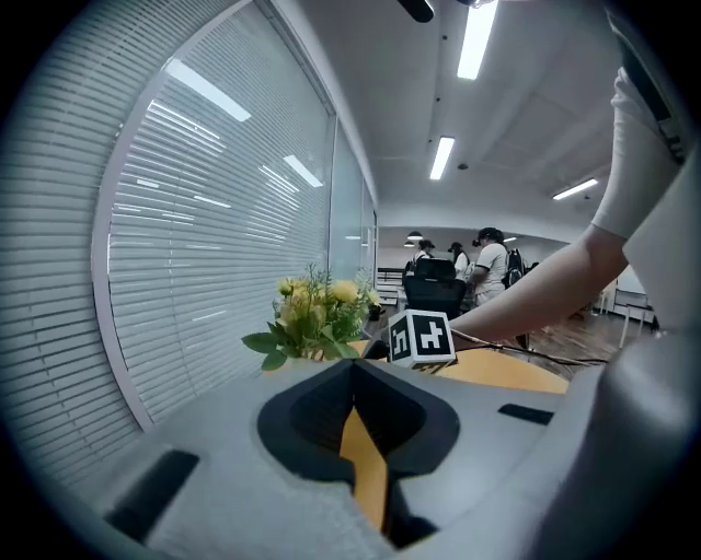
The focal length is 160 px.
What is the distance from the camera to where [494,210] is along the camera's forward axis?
320.9 cm

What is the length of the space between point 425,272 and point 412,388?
1343mm

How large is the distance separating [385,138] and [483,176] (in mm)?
2754

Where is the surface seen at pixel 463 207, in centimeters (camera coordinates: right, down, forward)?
(285.4, -179.5, 345.9)

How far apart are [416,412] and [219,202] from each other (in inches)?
23.20

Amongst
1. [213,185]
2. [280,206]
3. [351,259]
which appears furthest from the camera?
[351,259]

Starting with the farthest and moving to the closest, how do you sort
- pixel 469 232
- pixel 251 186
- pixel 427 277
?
1. pixel 469 232
2. pixel 427 277
3. pixel 251 186

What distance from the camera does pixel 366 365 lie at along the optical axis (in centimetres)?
9.7

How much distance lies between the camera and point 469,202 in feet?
11.098

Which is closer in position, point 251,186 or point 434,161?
point 251,186

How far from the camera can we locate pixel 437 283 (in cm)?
121.6

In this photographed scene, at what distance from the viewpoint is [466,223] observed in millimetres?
3527

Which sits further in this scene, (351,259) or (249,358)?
(351,259)

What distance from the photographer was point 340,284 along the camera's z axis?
0.749 feet

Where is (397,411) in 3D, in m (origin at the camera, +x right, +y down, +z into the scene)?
(0.023, 0.063, 0.064)

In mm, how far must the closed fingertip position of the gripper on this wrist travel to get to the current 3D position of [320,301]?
120

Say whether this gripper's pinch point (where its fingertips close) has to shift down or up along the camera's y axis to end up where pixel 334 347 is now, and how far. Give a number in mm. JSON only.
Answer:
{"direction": "down", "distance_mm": 31}

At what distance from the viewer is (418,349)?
7.52 inches

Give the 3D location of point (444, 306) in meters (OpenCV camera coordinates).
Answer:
(0.769, 0.225, 1.227)

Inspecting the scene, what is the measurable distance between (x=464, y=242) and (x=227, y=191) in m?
5.404

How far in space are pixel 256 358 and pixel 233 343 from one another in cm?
13.1

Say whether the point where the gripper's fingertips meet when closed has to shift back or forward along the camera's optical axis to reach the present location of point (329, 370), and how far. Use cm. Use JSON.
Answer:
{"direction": "back", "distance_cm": 2.0}

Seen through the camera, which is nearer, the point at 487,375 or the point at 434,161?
the point at 487,375

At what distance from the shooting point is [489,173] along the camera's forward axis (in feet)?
9.586

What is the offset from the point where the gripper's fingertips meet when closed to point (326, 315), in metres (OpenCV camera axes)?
(-0.039, -0.003, 0.114)

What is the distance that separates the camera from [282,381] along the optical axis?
72mm

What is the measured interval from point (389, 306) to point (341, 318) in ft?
13.360
